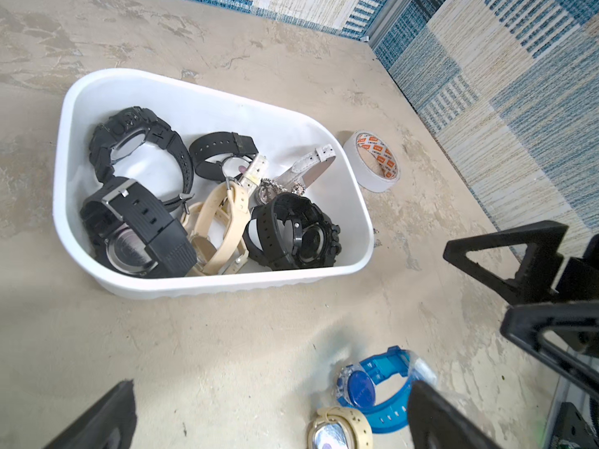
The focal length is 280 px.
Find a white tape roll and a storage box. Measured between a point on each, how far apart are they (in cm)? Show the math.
White tape roll: at (375, 181), depth ≈ 38.7 cm
Storage box: at (200, 111), depth ≈ 24.9 cm
Difference across the image ≈ 21.1 cm
Depth difference = 38.7 - 24.9 = 13.8 cm
Total distance = √(difference across the image² + depth difference²) = √(21.1² + 13.8²) = 25.2 cm
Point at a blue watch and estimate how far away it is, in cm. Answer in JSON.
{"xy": [359, 377], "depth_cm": 24.0}
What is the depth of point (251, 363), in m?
0.220
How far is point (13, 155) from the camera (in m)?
0.205
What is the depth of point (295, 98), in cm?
41.2
